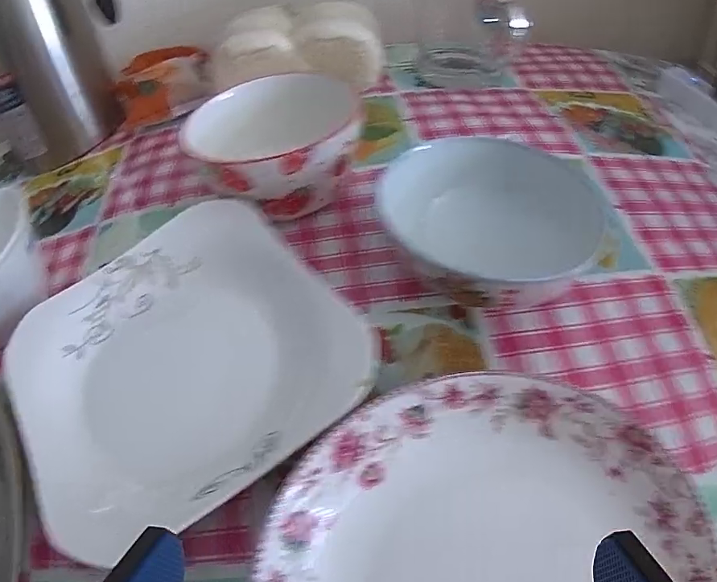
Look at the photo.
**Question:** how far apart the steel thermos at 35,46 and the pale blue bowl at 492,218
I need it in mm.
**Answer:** 415 mm

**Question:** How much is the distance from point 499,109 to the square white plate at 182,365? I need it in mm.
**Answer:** 327 mm

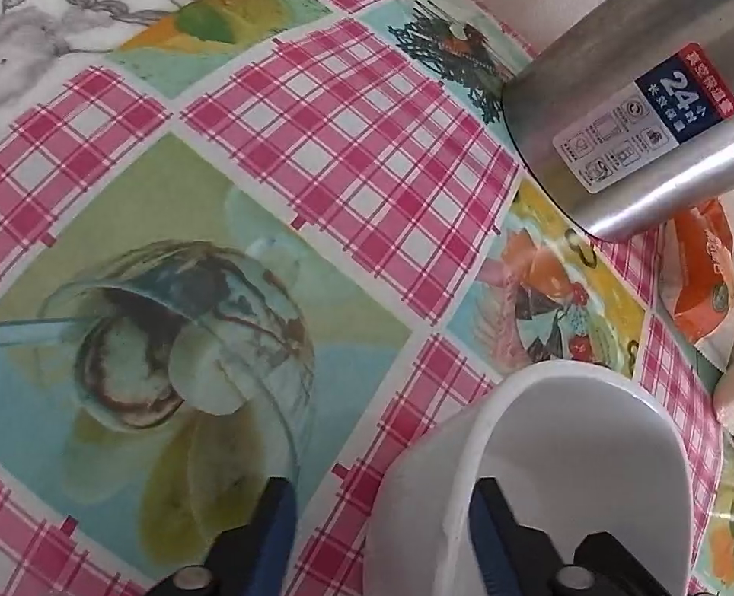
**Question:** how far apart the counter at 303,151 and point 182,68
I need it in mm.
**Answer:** 62 mm

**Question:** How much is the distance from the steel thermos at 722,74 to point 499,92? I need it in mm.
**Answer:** 138 mm

